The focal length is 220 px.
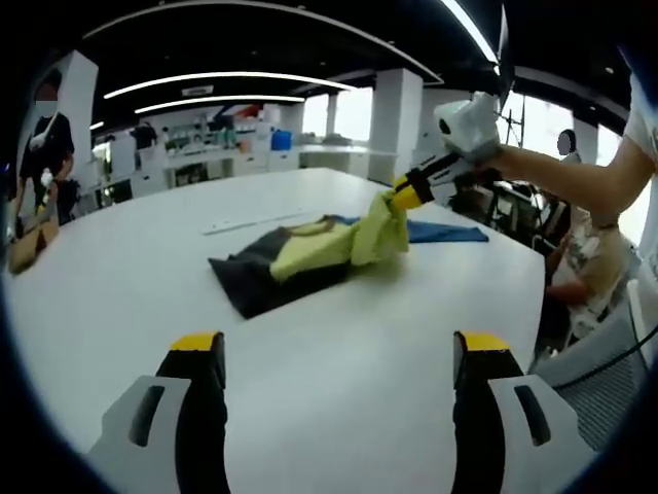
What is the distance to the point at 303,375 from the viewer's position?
184 millimetres

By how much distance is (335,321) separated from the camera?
25.3 cm

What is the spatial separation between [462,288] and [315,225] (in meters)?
0.328

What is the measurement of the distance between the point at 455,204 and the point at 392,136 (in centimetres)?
253.4

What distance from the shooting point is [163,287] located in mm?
256

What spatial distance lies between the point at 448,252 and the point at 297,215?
0.370 m

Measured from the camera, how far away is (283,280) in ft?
0.955

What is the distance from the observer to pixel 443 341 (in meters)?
0.226

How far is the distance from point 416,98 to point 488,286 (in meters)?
4.781

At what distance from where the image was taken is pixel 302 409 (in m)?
0.151

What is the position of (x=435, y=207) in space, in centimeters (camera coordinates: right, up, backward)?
(35.4, 12.9, -73.4)

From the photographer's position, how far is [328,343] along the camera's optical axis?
0.223 meters

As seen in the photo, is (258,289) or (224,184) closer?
(258,289)

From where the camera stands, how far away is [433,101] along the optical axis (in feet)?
13.121

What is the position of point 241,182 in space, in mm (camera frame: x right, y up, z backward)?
(-414, 256, -843)

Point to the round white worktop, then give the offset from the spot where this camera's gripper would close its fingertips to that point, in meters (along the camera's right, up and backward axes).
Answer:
(339, 381), offset (0.004, -0.083, -0.057)

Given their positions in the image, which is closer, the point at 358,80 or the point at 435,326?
the point at 435,326

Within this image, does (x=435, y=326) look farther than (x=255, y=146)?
No
